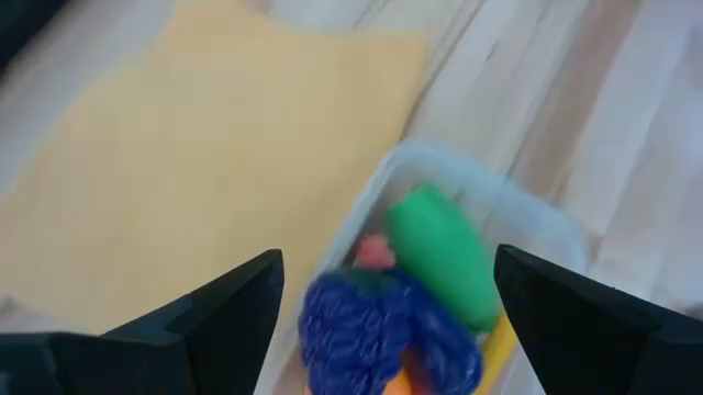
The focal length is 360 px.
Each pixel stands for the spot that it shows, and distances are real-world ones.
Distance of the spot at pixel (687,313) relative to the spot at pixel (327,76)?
282 mm
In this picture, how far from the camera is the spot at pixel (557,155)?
251 mm
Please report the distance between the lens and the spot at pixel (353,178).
193 mm
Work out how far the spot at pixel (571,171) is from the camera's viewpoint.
250 mm
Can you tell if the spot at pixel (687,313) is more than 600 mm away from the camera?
nope
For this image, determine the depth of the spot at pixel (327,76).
214 mm
